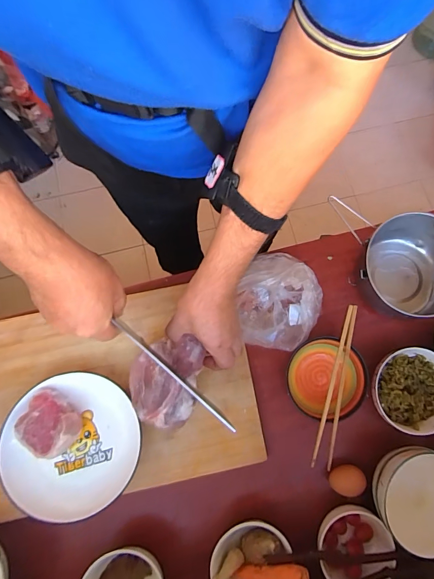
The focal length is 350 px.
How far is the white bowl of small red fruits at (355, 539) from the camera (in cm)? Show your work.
Opposite edges: (317, 544), (395, 544)
Physical span: about 11.2 cm
Span in pixels = 395 - 317 = 78 px
Distance = focal length * physical span / span in pixels = 350 * 11.2 / 78 = 50.3 cm
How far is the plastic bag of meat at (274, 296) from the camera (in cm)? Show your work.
Opposite edges: (279, 252), (279, 350)
Physical span: about 15.2 cm
Span in pixels = 350 - 252 = 98 px
Distance = focal length * physical span / span in pixels = 350 * 15.2 / 98 = 54.3 cm
